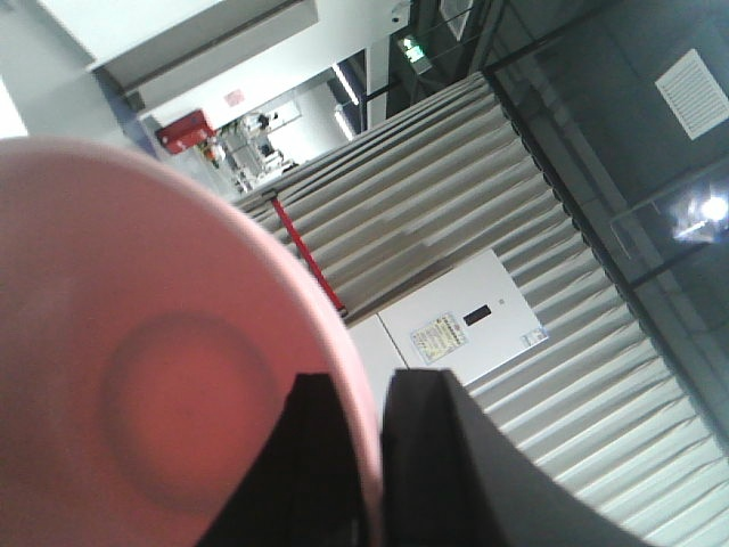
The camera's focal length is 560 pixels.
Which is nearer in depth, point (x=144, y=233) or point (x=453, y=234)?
Point (x=144, y=233)
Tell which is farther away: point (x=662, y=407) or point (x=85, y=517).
Point (x=662, y=407)
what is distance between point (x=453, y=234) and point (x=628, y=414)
Approximately 146.6 centimeters
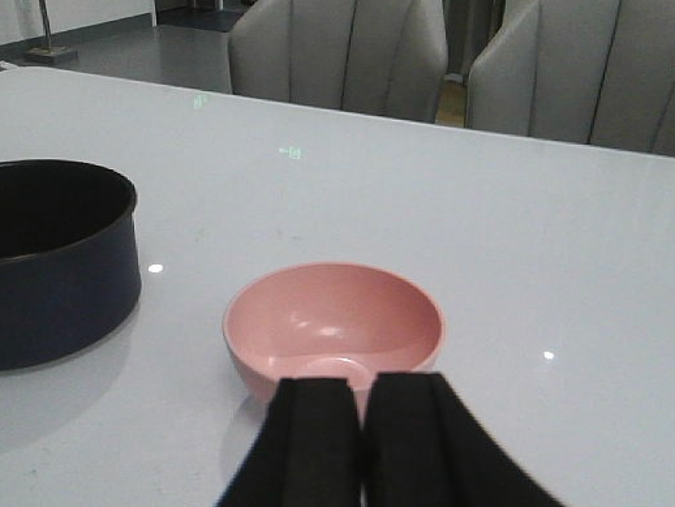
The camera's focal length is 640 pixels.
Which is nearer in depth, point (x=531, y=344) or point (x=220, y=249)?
Point (x=531, y=344)
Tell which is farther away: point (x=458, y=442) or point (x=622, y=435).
Point (x=622, y=435)
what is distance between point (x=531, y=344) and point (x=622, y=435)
Approximately 9.5 centimeters
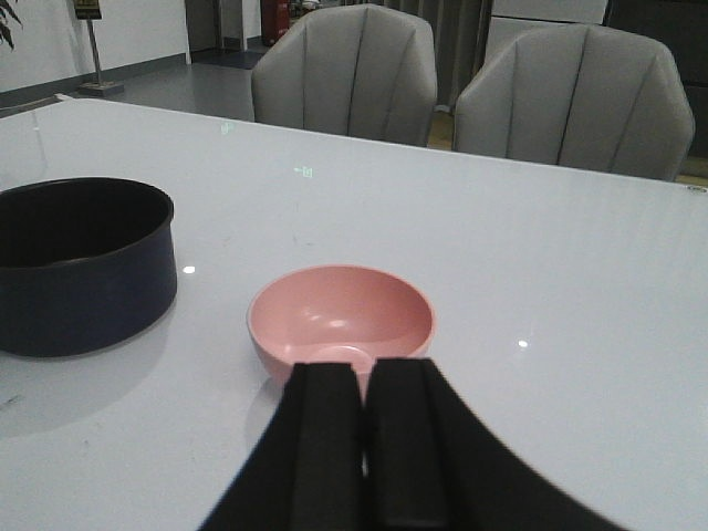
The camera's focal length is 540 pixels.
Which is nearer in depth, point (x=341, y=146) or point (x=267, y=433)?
Point (x=267, y=433)
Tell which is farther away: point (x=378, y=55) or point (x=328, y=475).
Point (x=378, y=55)
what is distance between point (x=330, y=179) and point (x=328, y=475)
Approximately 71.4 centimeters
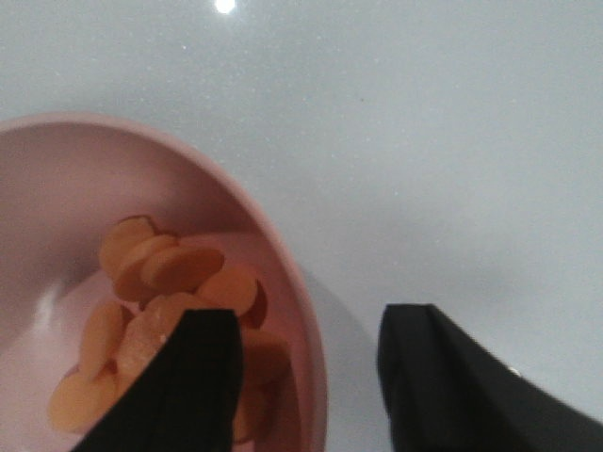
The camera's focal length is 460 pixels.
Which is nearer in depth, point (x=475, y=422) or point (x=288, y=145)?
Point (x=475, y=422)
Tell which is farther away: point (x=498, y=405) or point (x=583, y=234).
Point (x=583, y=234)
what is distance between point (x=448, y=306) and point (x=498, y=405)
Approximately 9.1 centimeters
